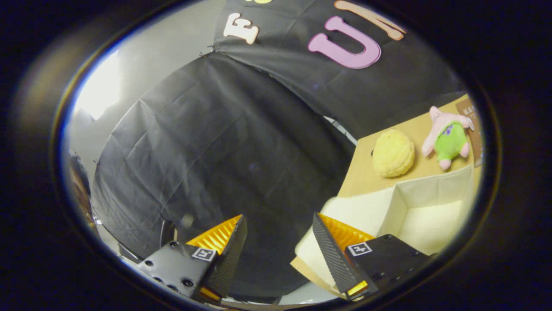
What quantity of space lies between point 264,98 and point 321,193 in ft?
2.322

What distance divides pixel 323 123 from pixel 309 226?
2.262 feet

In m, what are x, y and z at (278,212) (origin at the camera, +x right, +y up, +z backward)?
(-0.006, -0.269, -0.605)

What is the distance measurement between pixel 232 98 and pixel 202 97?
198 millimetres

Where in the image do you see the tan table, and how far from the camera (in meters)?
(362, 172), 0.542 meters

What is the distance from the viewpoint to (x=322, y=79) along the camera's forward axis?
640 millimetres

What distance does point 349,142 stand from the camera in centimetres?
87.9

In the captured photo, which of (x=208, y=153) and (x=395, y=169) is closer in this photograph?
(x=395, y=169)

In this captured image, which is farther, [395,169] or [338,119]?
[338,119]

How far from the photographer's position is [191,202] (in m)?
0.571

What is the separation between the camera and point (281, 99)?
788mm

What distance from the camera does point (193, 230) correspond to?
0.530 meters

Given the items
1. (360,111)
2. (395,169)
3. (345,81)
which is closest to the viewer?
(395,169)

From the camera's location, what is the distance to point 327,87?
67.6cm

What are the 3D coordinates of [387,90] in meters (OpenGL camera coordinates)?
(0.524, 0.394, -0.444)

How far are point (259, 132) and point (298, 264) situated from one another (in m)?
0.736

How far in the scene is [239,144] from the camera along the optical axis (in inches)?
27.19

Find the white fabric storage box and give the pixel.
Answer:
[414,203]

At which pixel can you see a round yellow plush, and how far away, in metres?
(393,153), 0.327 metres

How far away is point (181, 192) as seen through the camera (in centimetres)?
56.9

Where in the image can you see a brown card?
[473, 125]
